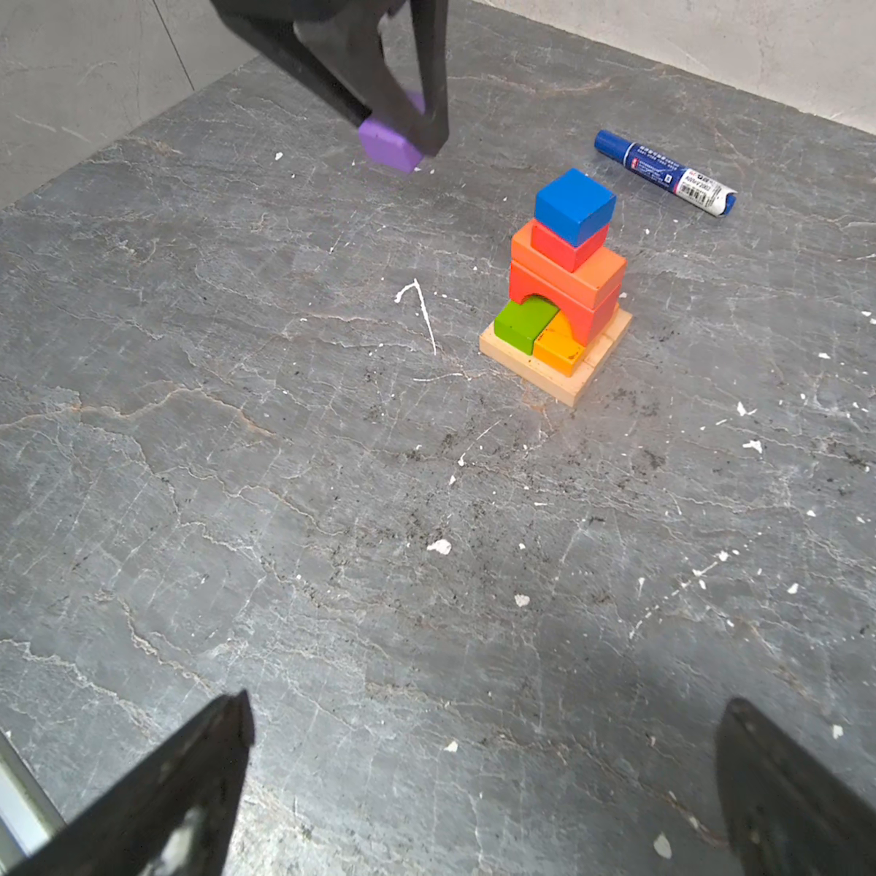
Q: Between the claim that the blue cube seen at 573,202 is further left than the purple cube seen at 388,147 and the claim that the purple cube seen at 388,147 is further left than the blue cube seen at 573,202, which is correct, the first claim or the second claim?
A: the second claim
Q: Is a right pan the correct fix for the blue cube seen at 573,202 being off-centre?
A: yes
